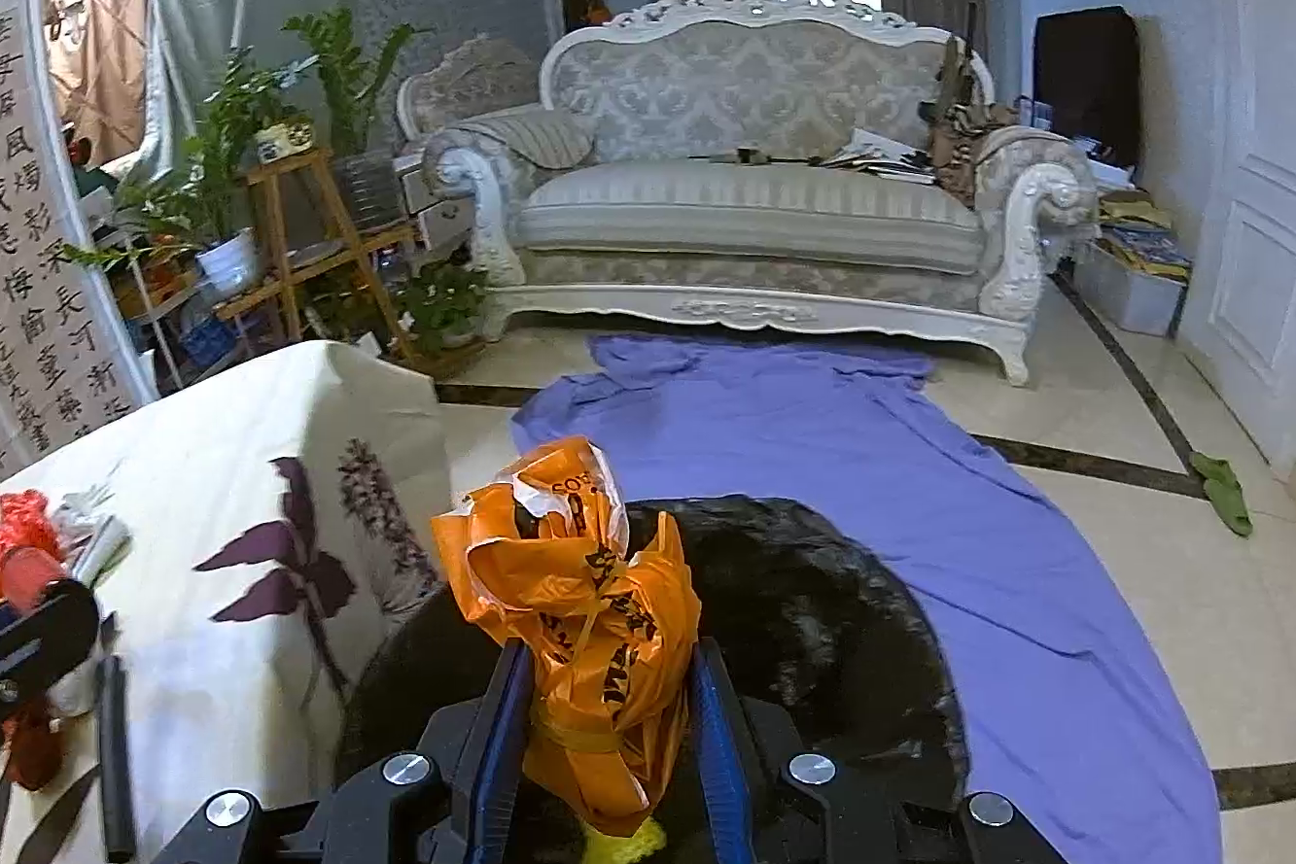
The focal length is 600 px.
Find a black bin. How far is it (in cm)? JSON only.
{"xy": [855, 650], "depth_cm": 28.4}
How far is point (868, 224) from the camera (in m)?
1.26
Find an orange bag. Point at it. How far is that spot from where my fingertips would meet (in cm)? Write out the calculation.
Where the fingertips would meet: pixel (618, 674), depth: about 12.9 cm
Orange bag: pixel (587, 621), depth: about 10.7 cm
Ahead = object depth - fingertip depth = 10.7 - 12.9 = -2.2 cm
Right of the fingertips: about -0.6 cm
Down from the fingertips: about -1.6 cm
Distance = sqrt(ahead^2 + right^2 + down^2) = sqrt((-2.2)^2 + (-0.6)^2 + (-1.6)^2) = 2.8 cm
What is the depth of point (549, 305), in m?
1.72
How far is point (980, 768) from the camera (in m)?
0.67
